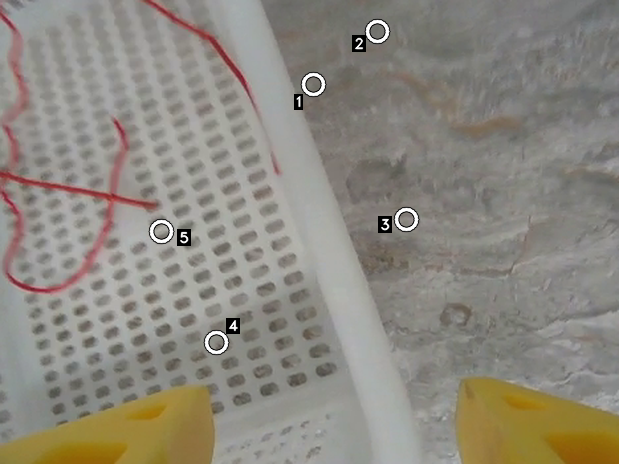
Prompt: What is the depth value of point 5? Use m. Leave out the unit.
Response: 0.288

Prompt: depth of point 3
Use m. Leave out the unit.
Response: 0.254

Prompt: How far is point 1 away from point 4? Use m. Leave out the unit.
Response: 0.145

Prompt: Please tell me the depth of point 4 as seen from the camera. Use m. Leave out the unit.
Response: 0.274

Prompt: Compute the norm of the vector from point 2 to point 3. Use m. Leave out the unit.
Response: 0.100

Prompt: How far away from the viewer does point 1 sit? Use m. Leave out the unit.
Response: 0.274

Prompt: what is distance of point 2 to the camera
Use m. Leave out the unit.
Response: 0.265

